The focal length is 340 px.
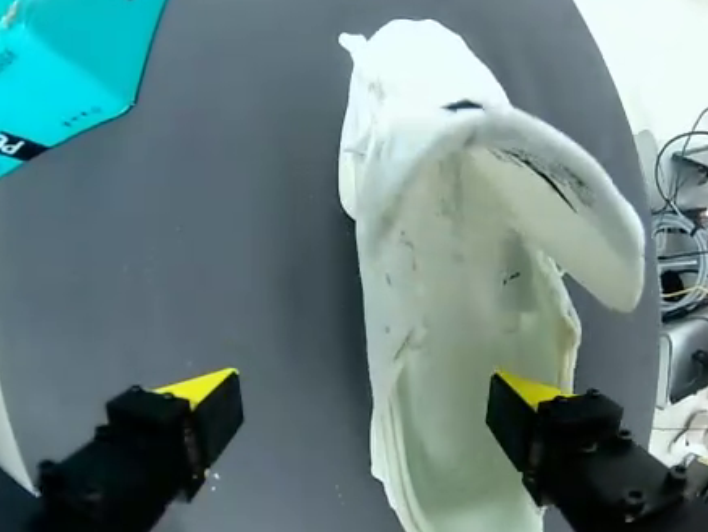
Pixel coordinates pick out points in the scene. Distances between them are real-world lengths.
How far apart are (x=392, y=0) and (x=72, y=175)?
1.051 feet

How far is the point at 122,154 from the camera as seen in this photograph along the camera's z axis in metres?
0.22

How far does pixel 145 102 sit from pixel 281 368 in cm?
24.0

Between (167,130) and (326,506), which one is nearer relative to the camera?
(326,506)

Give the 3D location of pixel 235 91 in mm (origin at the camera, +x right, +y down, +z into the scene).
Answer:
(-88, -127, 217)

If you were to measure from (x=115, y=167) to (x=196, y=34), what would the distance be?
0.440 feet

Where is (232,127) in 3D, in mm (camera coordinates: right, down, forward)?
(-86, -97, 215)

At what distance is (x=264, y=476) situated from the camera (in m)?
0.20

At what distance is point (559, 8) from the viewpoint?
20.2 cm

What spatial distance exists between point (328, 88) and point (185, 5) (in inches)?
7.78

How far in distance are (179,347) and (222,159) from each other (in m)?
0.13

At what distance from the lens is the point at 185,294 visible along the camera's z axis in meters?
0.21

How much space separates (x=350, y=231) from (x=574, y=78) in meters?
0.22

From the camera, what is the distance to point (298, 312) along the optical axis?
0.671 feet

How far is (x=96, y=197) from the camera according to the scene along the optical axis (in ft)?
0.73

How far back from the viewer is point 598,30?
206 mm

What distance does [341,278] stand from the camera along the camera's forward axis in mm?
203

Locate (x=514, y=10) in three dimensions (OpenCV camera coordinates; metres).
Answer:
(0.135, -0.215, 0.204)

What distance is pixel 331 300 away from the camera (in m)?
0.20
